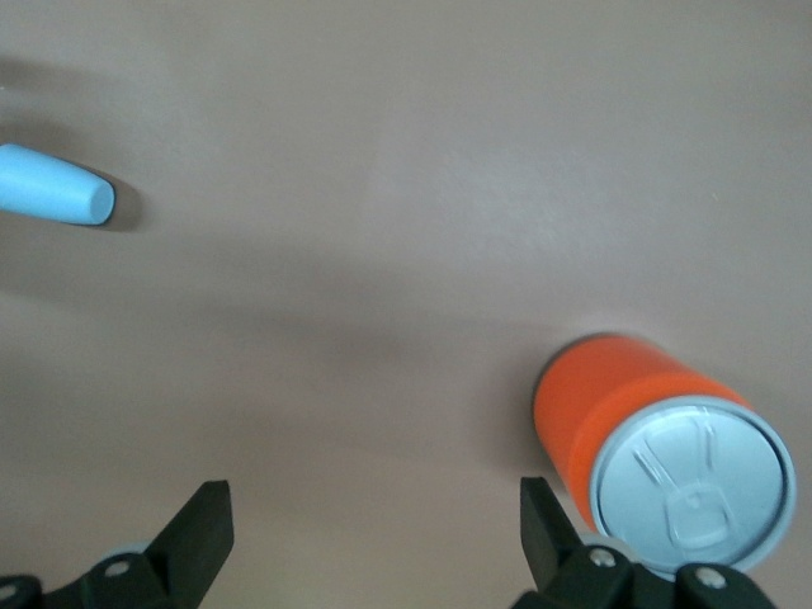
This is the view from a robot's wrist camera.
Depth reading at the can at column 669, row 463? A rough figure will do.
410 millimeters
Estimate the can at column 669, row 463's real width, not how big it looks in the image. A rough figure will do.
164 millimeters
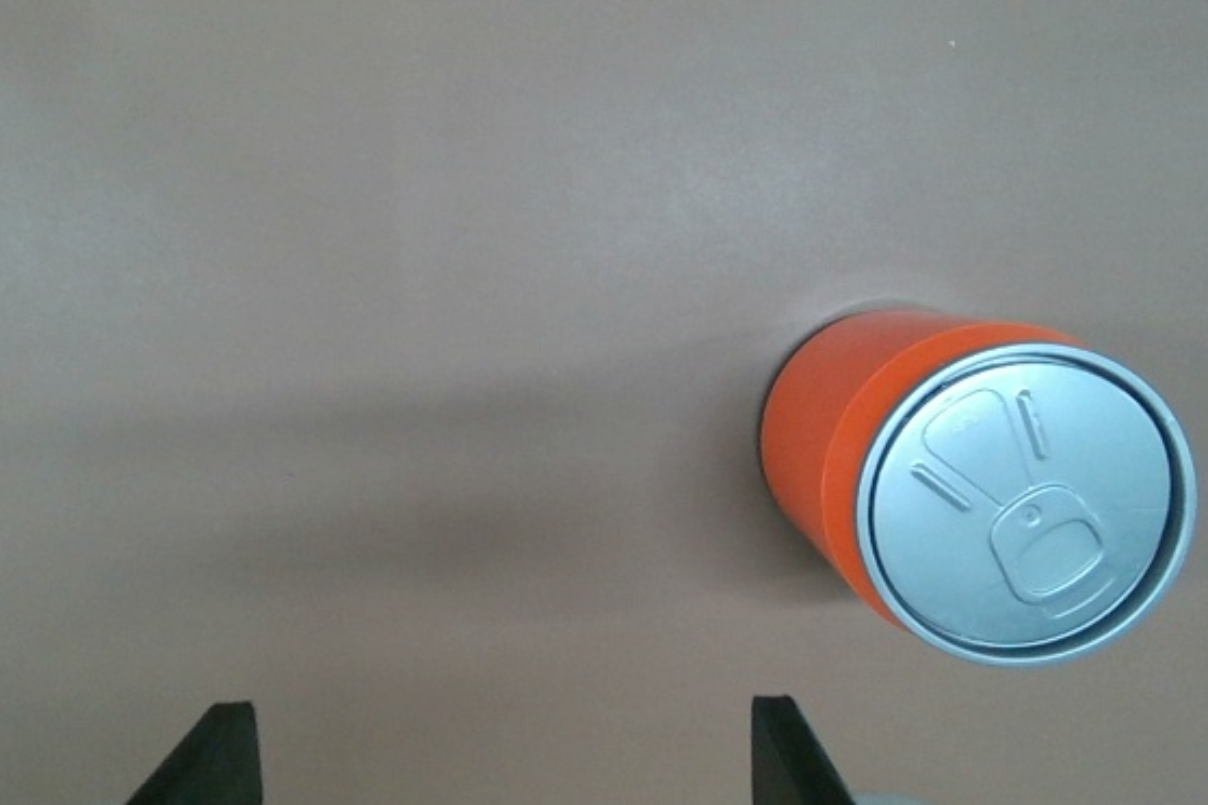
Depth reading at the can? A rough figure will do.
419 millimeters
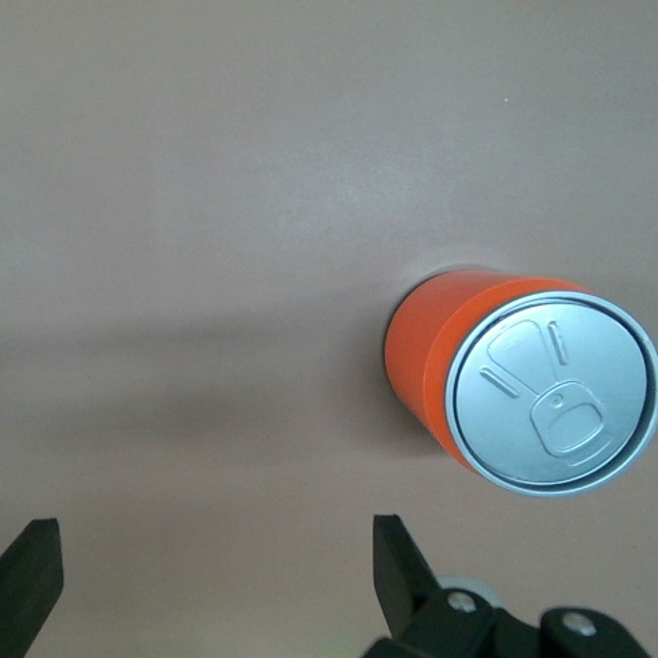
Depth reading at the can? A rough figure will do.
416 millimeters
